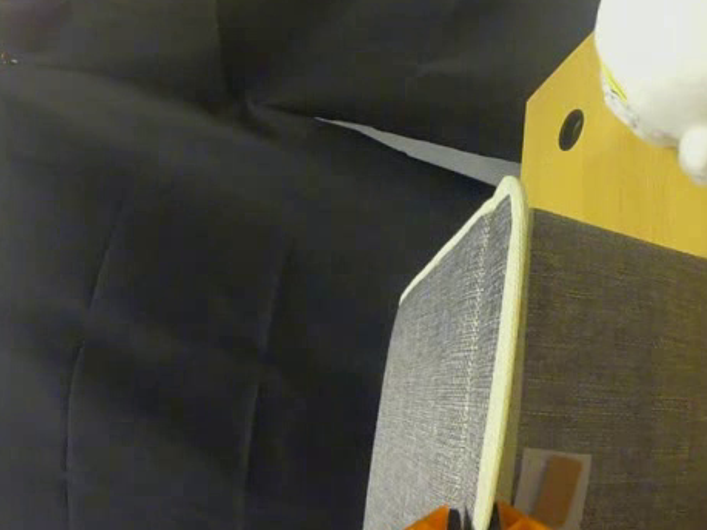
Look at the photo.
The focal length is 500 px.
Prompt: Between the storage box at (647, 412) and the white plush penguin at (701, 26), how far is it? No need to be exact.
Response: 22 cm

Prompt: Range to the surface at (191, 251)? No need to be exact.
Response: 100 cm

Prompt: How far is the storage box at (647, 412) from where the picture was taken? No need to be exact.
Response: 17 cm

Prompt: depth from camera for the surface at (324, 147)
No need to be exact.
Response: 107 cm

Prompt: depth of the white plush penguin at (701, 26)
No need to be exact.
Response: 19 cm

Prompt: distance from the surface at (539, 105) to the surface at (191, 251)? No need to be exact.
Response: 72 cm

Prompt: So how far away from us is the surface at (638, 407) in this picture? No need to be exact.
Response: 17 cm

